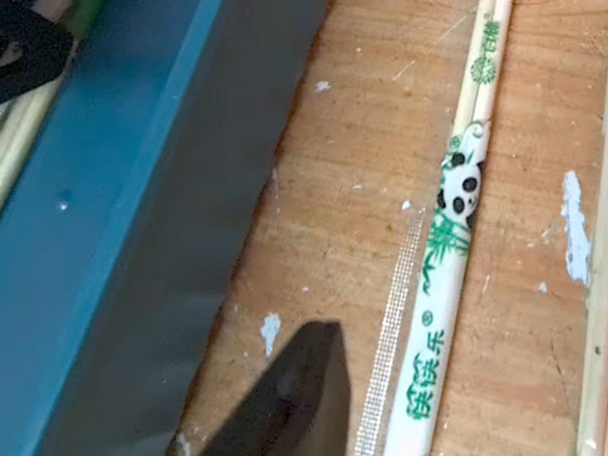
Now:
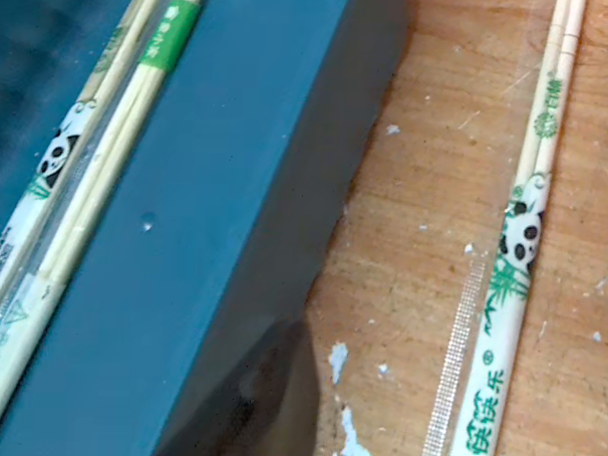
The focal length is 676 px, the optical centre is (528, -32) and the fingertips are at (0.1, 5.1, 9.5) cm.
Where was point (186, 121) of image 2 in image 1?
[102, 92]
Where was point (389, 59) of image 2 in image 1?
[314, 12]
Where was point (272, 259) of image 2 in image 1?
[182, 229]
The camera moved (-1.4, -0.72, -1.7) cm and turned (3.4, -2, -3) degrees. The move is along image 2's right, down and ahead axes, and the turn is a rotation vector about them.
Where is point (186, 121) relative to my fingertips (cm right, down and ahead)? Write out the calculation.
Match in image 1: (102, 92)
Lens distortion: small
Corrected for the turn = (102, 92) rotated by (-3.4, 2, 3) degrees = (123, 109)
Disparity in x = 123 - 186 = -63 px
Pixels from centre = 123 - 528 = -405 px
Depth = (focal length * move right - pixels from centre * move ahead) / disparity = (676 * (-1.4) - (-405) * (-1.7)) / (-63) = (-946.4 - 688.5) / (-63) = -1634.9 / (-63) = 26.0 cm
Right of the camera ~ -13.2 cm
Down from the camera ~ 5.5 cm
From the fingertips = (right, down, depth) - fingertips = (-13.2, 5.5, 26.0) - (0.1, 5.1, 9.5) = (-13.3, 0.4, 16.5) cm
If I closed now, would that point be between the fingertips? no
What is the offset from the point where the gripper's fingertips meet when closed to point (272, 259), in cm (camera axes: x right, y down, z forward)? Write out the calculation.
Match in image 1: (182, 229)
Lens distortion: small
Corrected for the turn = (182, 229) rotated by (-3.4, 2, 3) degrees = (189, 253)
Disparity in x = 189 - 272 = -83 px
Pixels from centre = 189 - 528 = -339 px
Depth = (focal length * move right - pixels from centre * move ahead) / disparity = (676 * (-1.4) - (-339) * (-1.7)) / (-83) = (-946.4 - 576.3) / (-83) = -1522.7 / (-83) = 18.3 cm
Right of the camera ~ -6.9 cm
Down from the camera ~ 7.4 cm
From the fingertips = (right, down, depth) - fingertips = (-6.9, 7.4, 18.3) - (0.1, 5.1, 9.5) = (-7.0, 2.3, 8.8) cm
If I closed now, would that point be between the fingertips? no
